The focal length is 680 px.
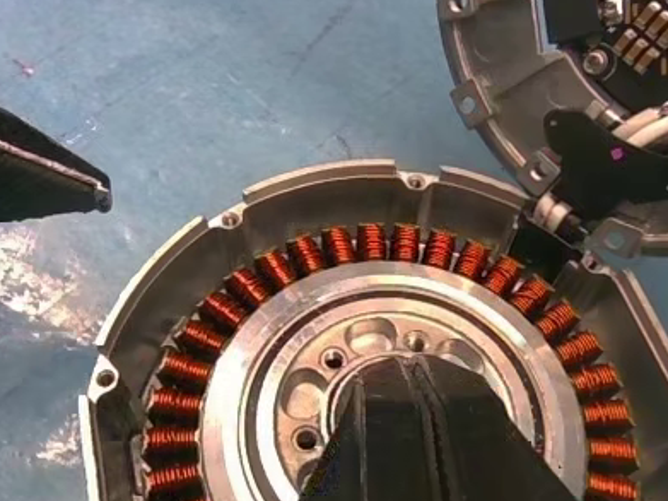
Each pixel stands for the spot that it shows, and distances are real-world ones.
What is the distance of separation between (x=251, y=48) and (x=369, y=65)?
0.032 meters

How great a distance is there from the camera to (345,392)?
10.5 cm

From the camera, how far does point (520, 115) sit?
120 mm

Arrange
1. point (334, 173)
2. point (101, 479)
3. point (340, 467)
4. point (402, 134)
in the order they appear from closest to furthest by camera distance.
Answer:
point (340, 467), point (101, 479), point (334, 173), point (402, 134)

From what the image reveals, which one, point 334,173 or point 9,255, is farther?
point 9,255

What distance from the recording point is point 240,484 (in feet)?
0.324

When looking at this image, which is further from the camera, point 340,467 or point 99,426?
point 99,426

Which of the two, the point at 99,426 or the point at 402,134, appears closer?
the point at 99,426

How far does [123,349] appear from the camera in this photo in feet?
0.357

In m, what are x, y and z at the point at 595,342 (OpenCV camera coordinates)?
(0.045, 0.016, 0.114)

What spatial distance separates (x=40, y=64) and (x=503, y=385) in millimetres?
145

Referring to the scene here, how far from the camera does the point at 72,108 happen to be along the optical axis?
0.566 feet

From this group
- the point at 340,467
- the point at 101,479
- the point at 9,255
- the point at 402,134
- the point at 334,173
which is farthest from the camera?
the point at 402,134

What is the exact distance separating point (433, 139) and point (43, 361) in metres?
0.104

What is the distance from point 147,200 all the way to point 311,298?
6.1cm

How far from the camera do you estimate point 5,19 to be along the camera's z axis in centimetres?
18.9

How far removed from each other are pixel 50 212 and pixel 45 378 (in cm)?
4.4

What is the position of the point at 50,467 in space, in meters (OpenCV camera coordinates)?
(-0.054, 0.041, 0.125)

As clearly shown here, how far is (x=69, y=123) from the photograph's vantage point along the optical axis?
0.170 m

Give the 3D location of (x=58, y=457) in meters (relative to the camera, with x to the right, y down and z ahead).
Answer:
(-0.053, 0.040, 0.126)

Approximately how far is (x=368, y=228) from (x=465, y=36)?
3.8 centimetres

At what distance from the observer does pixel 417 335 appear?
0.113 m

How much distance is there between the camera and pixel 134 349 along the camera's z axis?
11.1 cm
